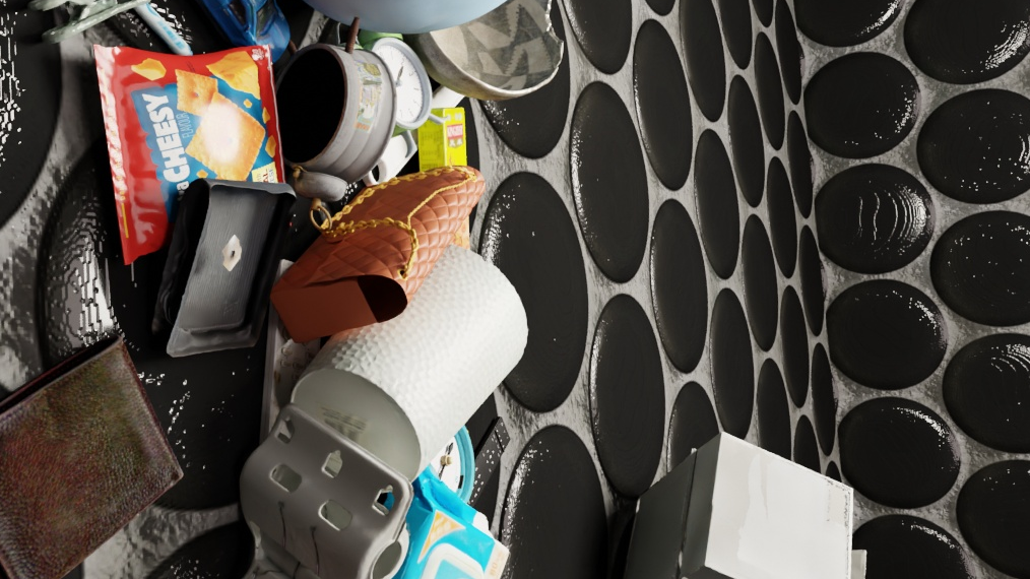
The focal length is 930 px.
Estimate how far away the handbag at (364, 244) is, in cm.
69.8
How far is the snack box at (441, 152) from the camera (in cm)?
85.2
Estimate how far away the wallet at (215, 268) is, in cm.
60.7
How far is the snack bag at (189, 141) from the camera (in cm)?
61.0
